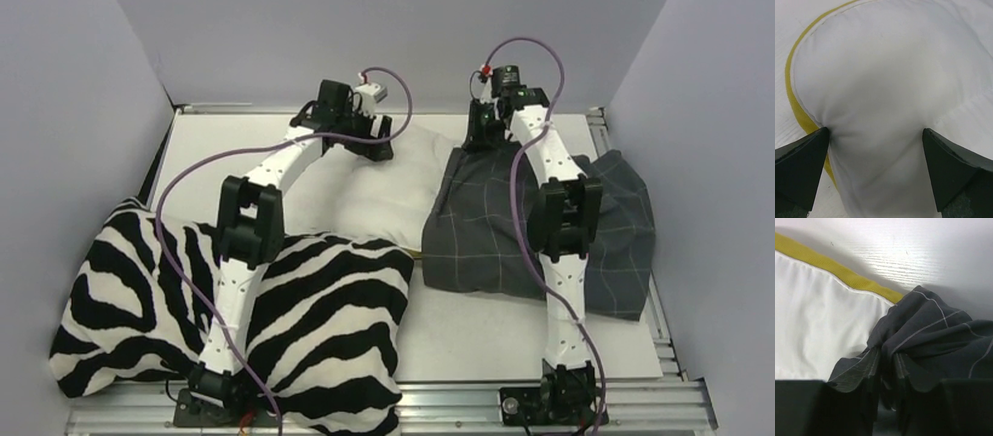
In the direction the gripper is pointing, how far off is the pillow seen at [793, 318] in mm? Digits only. 57
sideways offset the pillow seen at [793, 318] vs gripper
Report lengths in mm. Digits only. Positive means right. -105
